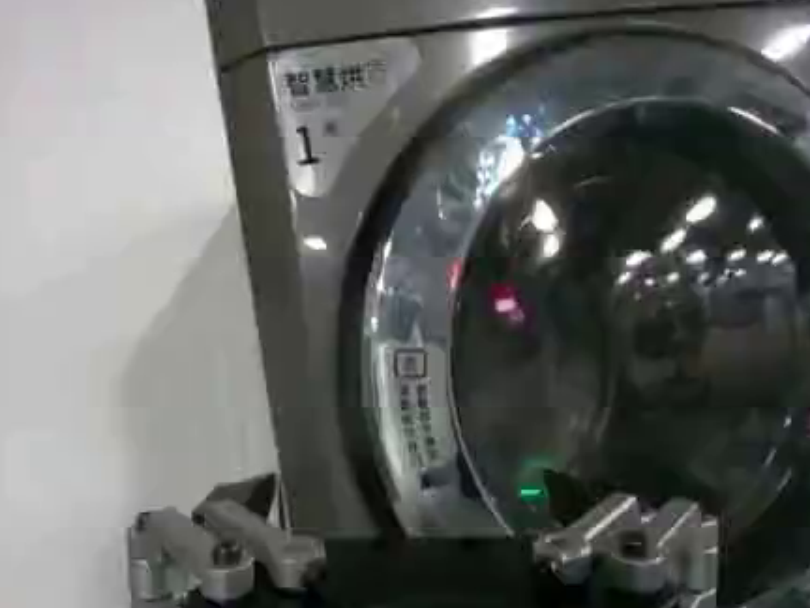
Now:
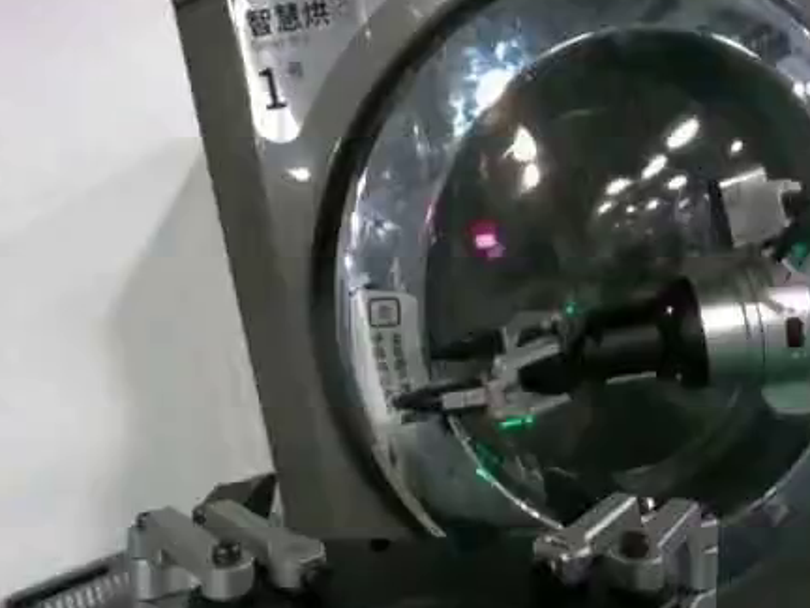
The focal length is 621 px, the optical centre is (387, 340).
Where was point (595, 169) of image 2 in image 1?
[615, 240]
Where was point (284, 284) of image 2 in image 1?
[309, 335]
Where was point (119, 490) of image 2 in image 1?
[119, 555]
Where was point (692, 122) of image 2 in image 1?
[712, 197]
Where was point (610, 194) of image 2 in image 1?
[629, 265]
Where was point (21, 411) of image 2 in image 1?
[27, 468]
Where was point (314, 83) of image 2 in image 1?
[346, 143]
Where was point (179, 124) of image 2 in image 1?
[207, 188]
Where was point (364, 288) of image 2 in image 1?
[391, 339]
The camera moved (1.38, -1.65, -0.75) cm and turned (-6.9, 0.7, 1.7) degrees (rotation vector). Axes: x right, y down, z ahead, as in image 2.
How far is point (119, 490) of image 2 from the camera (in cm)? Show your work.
In image 1: (119, 555)
Lens distortion: small
Corrected for the turn = (119, 555) rotated by (6.9, -0.7, -1.7) degrees = (125, 483)
Shift in y = 483 - 490 = -7 px, too small to triangulate
Depth ≈ 131.4 cm
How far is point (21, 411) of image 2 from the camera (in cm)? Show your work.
In image 1: (27, 468)
Lens distortion: small
Corrected for the turn = (27, 468) rotated by (6.9, -0.7, -1.7) degrees = (26, 403)
Shift in y = 403 - 411 = -8 px, too small to triangulate
Depth ≈ 128.1 cm
